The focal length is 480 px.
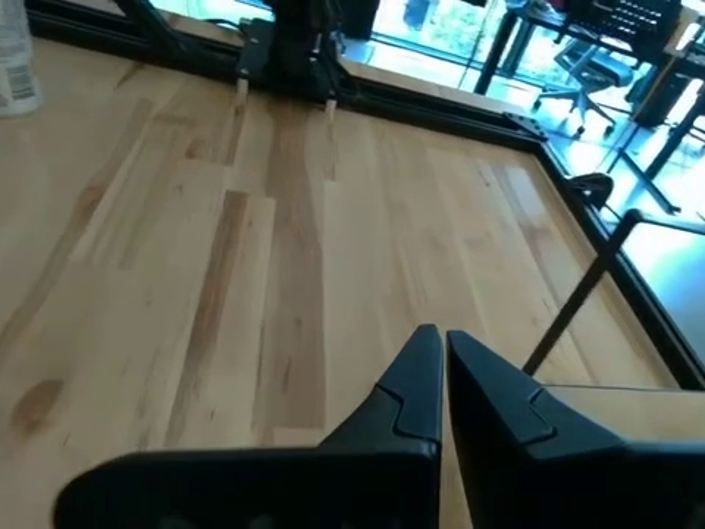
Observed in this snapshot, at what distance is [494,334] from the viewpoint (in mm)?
390

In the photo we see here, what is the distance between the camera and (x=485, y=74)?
257.7 centimetres

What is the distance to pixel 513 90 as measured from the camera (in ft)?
11.309

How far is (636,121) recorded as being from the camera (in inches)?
128.16

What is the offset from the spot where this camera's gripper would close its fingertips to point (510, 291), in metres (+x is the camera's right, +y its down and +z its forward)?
(0.126, 0.007, 0.329)

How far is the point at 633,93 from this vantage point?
327.4 centimetres

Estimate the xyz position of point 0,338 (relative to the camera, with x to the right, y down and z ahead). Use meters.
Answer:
(-0.199, 0.042, 0.295)

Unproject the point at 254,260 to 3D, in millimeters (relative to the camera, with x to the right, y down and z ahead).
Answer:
(-75, -3, 389)

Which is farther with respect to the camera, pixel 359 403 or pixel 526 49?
pixel 526 49

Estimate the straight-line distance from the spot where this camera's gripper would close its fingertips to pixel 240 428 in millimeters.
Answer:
213

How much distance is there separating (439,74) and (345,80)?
2949mm

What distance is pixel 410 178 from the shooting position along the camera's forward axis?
54.5 centimetres

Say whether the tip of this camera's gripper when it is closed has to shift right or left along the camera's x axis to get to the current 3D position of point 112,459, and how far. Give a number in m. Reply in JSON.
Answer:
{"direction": "left", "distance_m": 0.149}

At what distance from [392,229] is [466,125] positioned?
28.2cm

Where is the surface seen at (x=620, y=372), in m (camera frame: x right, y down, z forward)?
(0.234, 0.094, 0.390)

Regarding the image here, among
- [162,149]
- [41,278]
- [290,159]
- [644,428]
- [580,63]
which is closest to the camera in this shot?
[644,428]

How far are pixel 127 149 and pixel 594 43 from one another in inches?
92.15

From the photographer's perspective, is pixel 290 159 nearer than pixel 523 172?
Yes

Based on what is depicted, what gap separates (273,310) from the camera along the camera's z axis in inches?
13.99

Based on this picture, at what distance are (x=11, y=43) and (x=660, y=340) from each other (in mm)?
615

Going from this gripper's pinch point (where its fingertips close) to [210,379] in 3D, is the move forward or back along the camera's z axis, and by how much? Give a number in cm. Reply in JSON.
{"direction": "forward", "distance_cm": 19.7}

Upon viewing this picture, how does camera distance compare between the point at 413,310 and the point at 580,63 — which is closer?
the point at 413,310

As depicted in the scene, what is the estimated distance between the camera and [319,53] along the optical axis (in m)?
0.603

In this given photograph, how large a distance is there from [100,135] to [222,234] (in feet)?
0.536

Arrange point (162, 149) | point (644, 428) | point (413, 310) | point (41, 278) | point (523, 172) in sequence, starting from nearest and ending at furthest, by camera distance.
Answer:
point (644, 428) < point (41, 278) < point (413, 310) < point (162, 149) < point (523, 172)

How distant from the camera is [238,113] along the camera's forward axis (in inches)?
21.71

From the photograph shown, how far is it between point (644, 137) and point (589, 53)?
76.3cm
